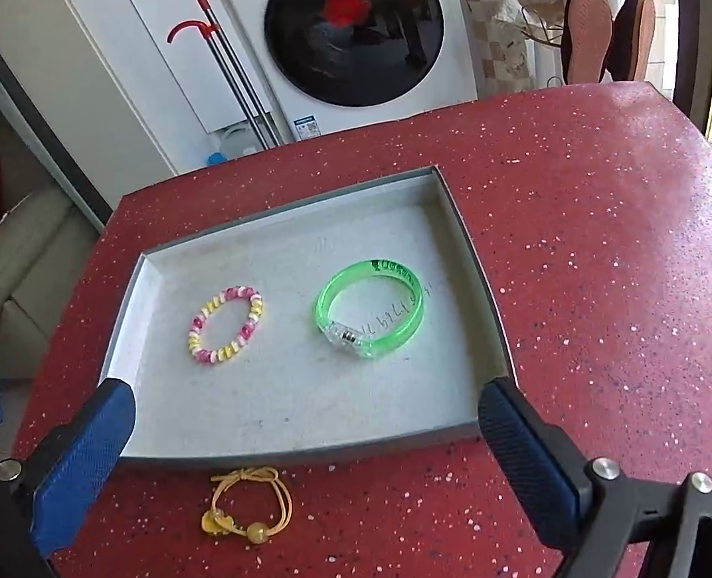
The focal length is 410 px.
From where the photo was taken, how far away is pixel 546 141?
358 millimetres

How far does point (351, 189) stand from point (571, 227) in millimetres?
185

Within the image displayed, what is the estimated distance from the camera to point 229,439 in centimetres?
25.5

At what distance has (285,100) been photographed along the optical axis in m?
1.13

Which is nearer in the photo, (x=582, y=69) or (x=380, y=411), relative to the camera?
(x=380, y=411)

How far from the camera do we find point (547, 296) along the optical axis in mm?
263

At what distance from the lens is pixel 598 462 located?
0.07 meters

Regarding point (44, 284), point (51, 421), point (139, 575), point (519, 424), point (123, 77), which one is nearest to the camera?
point (519, 424)

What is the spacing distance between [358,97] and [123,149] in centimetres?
69.5

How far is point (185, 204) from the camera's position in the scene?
1.527 feet

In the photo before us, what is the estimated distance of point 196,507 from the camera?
0.756ft

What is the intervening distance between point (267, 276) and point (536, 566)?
29.3cm

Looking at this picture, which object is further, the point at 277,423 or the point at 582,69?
the point at 582,69

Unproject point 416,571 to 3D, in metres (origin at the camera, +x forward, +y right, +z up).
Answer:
(0.181, 0.038, -0.152)

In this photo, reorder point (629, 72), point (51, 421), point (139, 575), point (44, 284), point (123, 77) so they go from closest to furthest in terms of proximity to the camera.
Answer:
point (139, 575)
point (51, 421)
point (629, 72)
point (123, 77)
point (44, 284)

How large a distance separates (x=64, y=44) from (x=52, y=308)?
0.72 meters

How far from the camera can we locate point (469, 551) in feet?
0.59

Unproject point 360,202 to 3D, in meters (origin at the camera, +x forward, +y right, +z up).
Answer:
(0.342, 0.004, 0.073)

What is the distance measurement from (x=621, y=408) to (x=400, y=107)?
1.15 metres

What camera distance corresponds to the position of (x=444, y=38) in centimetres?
98.5

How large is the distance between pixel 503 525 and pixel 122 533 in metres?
0.26

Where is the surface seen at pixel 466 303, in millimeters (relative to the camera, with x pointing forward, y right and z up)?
(270, 75, -10)

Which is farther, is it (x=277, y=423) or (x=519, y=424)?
(x=277, y=423)
